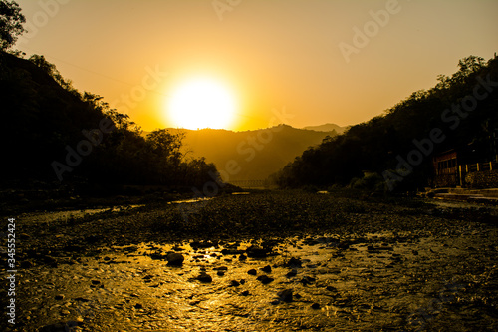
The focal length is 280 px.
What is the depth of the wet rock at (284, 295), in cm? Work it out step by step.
Opposite edges: (277, 295), (292, 295)
Physical size ≈ 22.5 cm
Size in the image = 292 - 277 = 15 px
Distance = focal length × physical size / size in the image = 280 × 22.5 / 15 = 420.0 cm
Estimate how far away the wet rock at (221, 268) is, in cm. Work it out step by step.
Opposite edges: (213, 269), (227, 268)
Physical size ≈ 27.6 cm
Size in the image = √((227 - 213)² + (269 - 268)²) = 14 px
Distance = focal length × physical size / size in the image = 280 × 27.6 / 14 = 552.0 cm
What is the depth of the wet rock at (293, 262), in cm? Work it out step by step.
Opposite edges: (286, 262), (301, 262)
Physical size ≈ 31.9 cm
Size in the image = 301 - 286 = 15 px
Distance = focal length × physical size / size in the image = 280 × 31.9 / 15 = 595.5 cm
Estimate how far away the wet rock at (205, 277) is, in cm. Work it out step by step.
Opposite edges: (196, 278), (211, 278)
Physical size ≈ 28.2 cm
Size in the image = 211 - 196 = 15 px
Distance = focal length × physical size / size in the image = 280 × 28.2 / 15 = 526.4 cm
